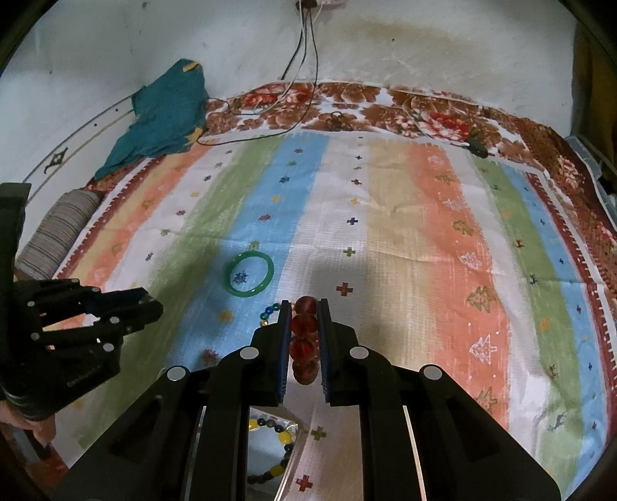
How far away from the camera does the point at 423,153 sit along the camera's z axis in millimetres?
494

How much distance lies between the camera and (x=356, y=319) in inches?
10.29

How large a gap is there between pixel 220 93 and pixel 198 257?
0.889m

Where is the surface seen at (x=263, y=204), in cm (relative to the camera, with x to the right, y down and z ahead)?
(-7.9, -8.3, 41.3)

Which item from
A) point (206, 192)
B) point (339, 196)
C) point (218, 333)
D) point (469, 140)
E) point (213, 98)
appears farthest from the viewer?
point (213, 98)

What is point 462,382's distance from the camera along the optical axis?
0.195 m

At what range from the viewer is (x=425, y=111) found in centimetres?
60.1

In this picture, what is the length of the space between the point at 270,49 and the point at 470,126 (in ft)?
2.535

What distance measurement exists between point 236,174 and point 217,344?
37.1 centimetres

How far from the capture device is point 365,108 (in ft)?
2.141

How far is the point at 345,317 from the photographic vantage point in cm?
26.4

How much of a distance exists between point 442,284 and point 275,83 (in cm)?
92.3

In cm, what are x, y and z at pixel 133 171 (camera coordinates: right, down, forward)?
(-59.2, -27.1, 60.9)

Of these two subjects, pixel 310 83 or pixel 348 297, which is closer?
pixel 348 297

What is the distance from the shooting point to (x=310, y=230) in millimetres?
358

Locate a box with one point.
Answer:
(269, 454)

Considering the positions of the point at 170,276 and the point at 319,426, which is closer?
the point at 319,426

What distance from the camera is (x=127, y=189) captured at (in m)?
0.539
